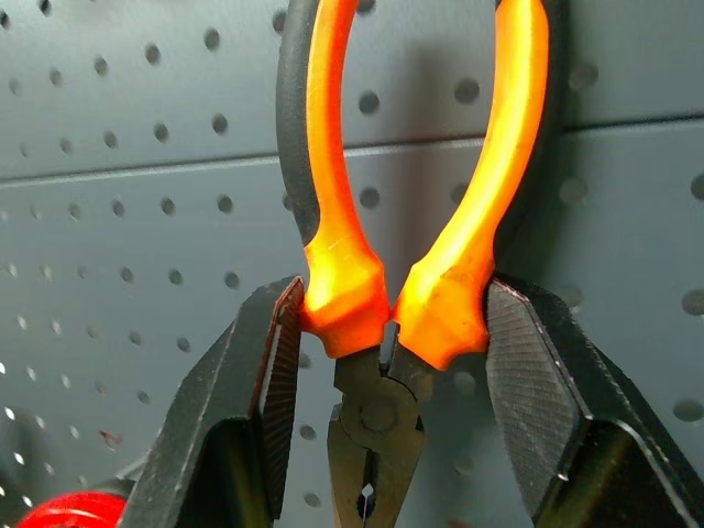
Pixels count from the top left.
the orange-and-black pliers seen at (385, 312) observed depth: 0.091 m.
the point at (538, 260) z-depth: 0.103 m.
straight-line distance the orange-and-black pliers seen at (385, 312) to the point at (582, 123): 0.060 m.
the point at (259, 230) range from camera: 0.137 m.
line length the point at (538, 260) to the point at (325, 139): 0.058 m.
sensor-to-point at (416, 312) distance: 0.086 m.
Distance (the point at (362, 408), the point at (579, 34)): 0.092 m.
